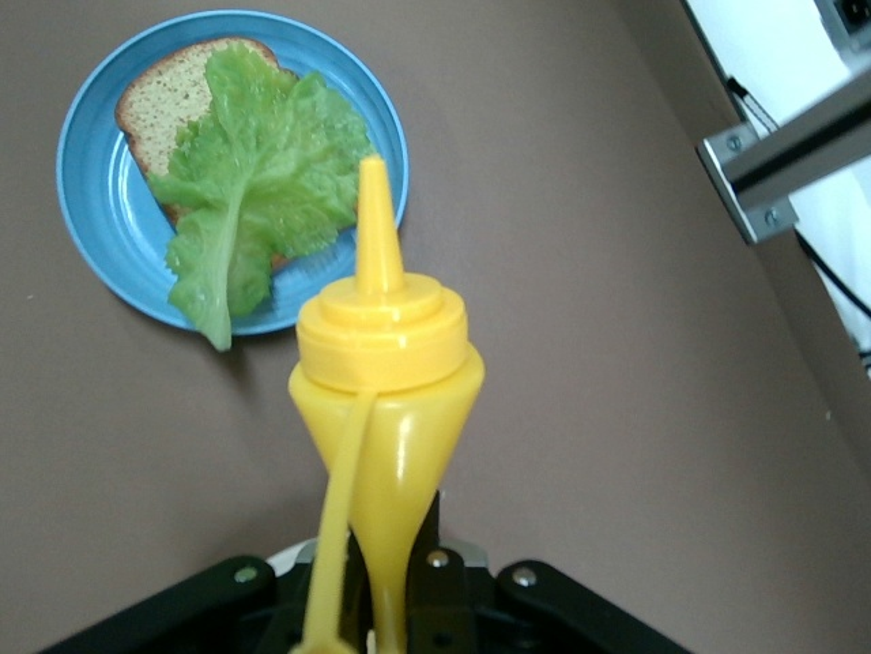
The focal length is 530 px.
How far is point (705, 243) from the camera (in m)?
0.365
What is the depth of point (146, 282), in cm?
29.8
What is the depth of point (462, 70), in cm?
35.9
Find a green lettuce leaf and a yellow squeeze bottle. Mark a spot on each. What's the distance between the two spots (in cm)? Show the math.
Green lettuce leaf: at (261, 177), depth ~ 28.5 cm
Yellow squeeze bottle: at (388, 375), depth ~ 11.3 cm
Offset in the image plane ~ 12.5 cm
Depth offset = 28.5 - 11.3 = 17.2 cm
Total distance = sqrt(offset in the image plane**2 + depth offset**2) = sqrt(12.5**2 + 17.2**2) = 21.3 cm
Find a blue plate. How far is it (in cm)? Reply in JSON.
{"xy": [119, 228], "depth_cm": 30.2}
